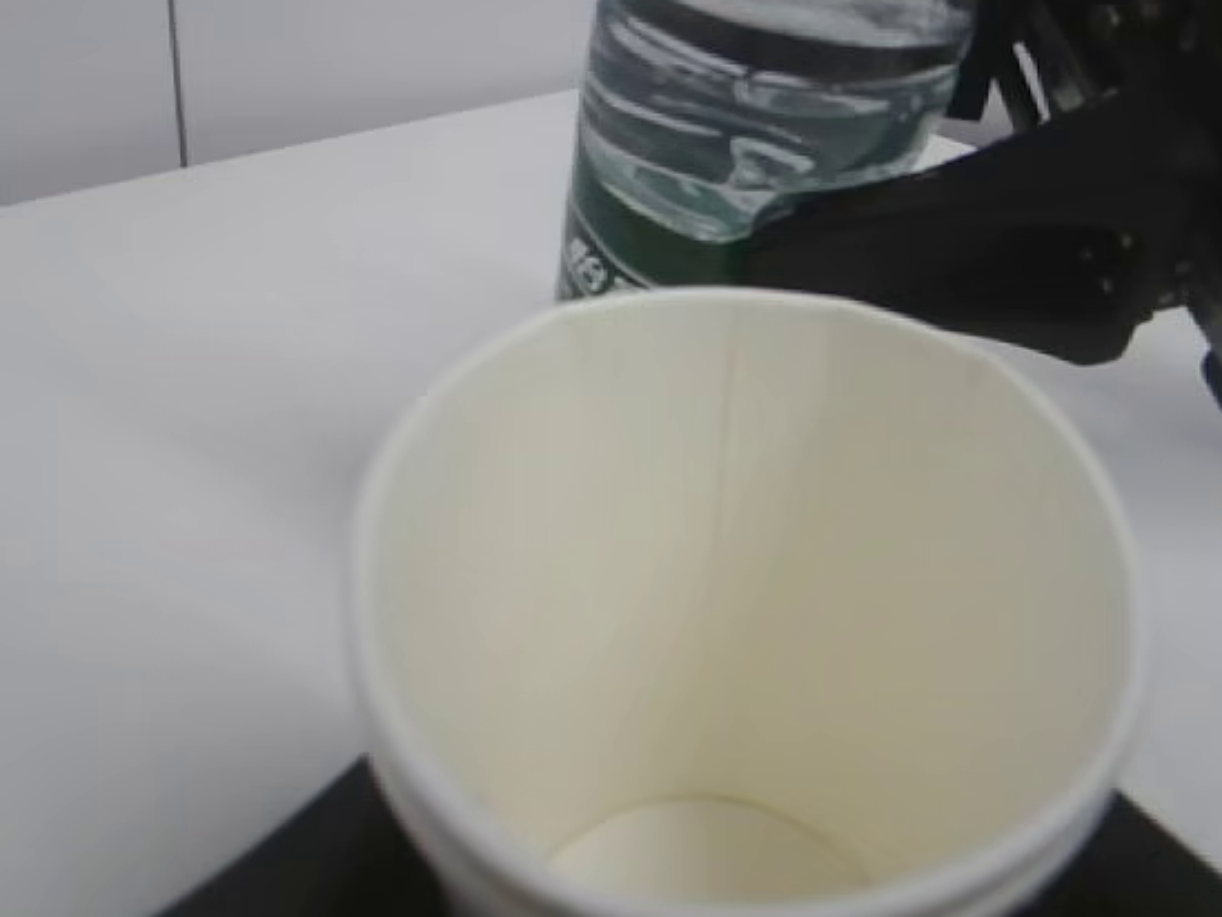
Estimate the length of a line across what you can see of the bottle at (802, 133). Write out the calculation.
True size ~ 5.8 cm
Edges: (579, 133), (927, 133)
Size in the image = 927 - 579 = 348 px
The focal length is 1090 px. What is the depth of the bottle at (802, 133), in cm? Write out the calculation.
Depth = focal length * true size / size in the image = 1090 * 5.8 / 348 = 18.2 cm
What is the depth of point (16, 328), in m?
0.301
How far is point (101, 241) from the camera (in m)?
0.354
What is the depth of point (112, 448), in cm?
26.2
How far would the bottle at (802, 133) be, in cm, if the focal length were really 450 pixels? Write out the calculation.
Depth = focal length * true size / size in the image = 450 * 5.8 / 348 = 7.5 cm
